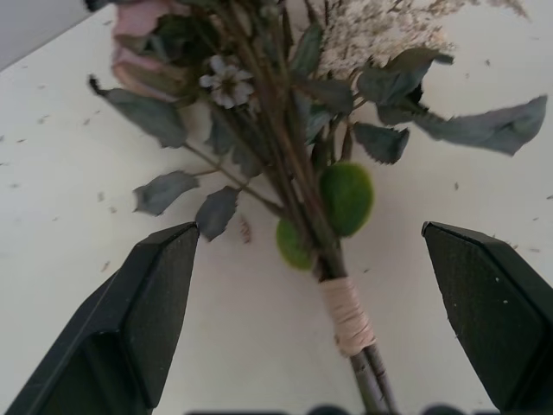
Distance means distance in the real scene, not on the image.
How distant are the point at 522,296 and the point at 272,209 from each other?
102 millimetres

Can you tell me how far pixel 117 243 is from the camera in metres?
0.160

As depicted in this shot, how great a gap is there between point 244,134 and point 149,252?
0.259 feet

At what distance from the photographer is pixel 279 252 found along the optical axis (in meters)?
0.152

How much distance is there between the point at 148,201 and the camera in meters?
0.155

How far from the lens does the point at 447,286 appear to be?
91mm

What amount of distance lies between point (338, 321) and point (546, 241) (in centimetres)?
9.6

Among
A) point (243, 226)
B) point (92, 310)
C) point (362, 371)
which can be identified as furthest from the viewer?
point (243, 226)

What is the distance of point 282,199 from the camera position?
0.456ft

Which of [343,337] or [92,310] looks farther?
[343,337]

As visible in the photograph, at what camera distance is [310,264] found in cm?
13.3

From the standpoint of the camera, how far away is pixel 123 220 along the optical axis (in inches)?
6.38

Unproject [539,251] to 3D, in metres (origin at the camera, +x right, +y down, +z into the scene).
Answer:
(0.110, 0.017, 0.140)

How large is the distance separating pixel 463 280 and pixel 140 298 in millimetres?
74

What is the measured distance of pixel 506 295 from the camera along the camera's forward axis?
0.067 metres

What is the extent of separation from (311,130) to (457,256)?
74mm

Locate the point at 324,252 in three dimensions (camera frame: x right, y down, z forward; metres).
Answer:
(0.018, 0.016, 0.129)

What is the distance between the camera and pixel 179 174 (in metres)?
0.159

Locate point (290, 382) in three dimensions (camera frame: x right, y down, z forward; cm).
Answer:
(0.6, 7.0, 13.8)

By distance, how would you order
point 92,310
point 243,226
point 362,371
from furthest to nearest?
point 243,226, point 362,371, point 92,310

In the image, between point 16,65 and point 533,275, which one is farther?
point 16,65

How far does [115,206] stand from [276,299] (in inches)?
3.52
